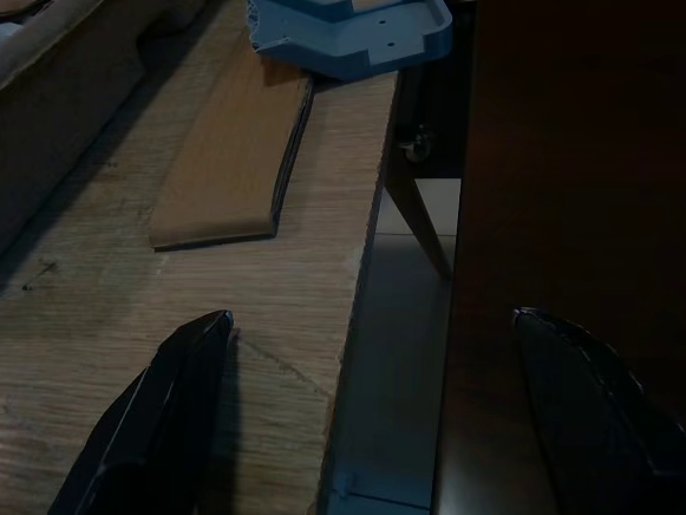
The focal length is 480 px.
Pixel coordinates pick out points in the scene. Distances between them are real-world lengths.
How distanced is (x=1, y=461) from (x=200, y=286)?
0.193 ft

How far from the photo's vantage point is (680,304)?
0.114 m

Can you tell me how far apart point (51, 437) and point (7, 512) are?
15 mm

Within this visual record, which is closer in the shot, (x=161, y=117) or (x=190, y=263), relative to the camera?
(x=190, y=263)

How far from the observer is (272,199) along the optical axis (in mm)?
135

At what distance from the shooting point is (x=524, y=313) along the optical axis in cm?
10.0

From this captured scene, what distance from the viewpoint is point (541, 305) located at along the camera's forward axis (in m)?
0.119

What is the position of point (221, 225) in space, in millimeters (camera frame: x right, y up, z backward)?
(-35, 10, -133)

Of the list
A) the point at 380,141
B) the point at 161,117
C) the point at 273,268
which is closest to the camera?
the point at 273,268

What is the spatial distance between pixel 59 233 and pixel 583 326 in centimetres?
15.9

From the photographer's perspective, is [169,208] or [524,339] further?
[169,208]

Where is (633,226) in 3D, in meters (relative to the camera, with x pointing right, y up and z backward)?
(0.082, 0.009, -0.131)

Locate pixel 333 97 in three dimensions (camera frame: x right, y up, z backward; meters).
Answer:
(-0.004, 0.062, -0.179)

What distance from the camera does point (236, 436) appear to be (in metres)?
0.097

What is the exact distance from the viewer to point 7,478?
100mm

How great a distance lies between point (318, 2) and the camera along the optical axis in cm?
19.3

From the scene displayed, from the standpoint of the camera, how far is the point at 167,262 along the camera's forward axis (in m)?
0.136

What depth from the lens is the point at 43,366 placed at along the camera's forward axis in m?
0.118

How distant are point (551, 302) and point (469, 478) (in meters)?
0.049

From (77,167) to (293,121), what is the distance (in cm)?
8.7

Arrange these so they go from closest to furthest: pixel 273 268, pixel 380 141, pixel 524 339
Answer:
pixel 524 339 → pixel 273 268 → pixel 380 141

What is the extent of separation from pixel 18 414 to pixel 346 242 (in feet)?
0.300

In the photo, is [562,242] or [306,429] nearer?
[306,429]
